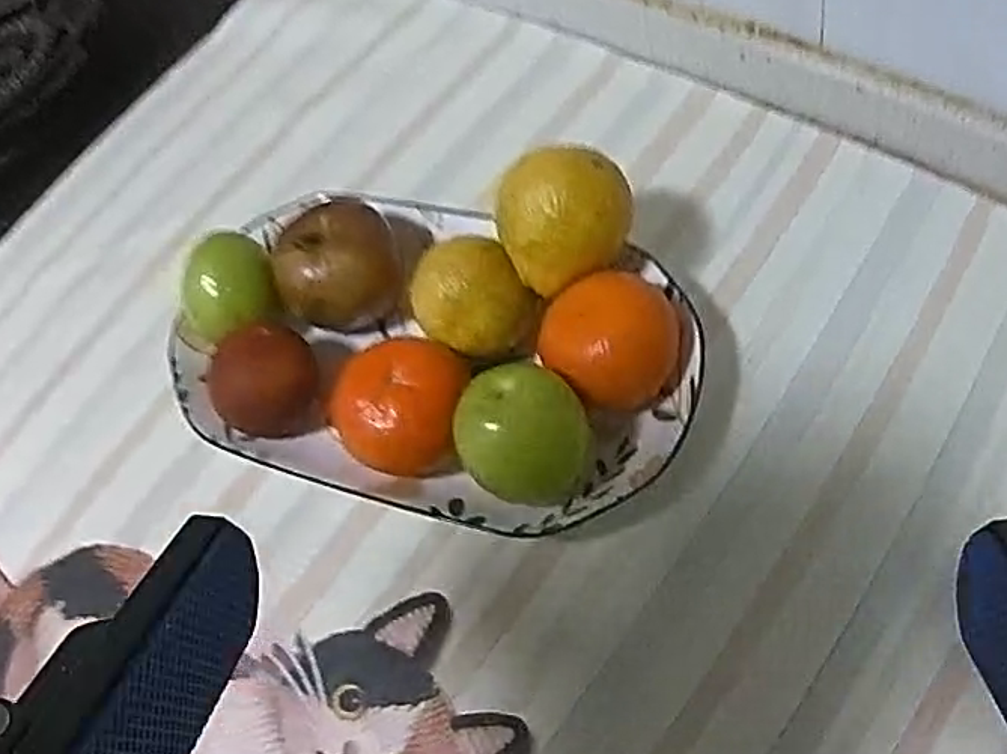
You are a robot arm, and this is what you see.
**Question:** Moving the center of a region of interest from the brown apple at (x=337, y=262) over to the green apple at (x=521, y=432), is the horizontal move to the right or left?
**Answer:** right

**Question:** With a dark bar growing down from the image's top, would the green apple at (x=521, y=432) stay uncovered longer than the brown apple at (x=337, y=262)?
**Answer:** yes

**Question:** Would shifting the green apple at (x=521, y=432) a little to the left in the picture bring it closer to the brown apple at (x=337, y=262) there?
**Answer:** yes

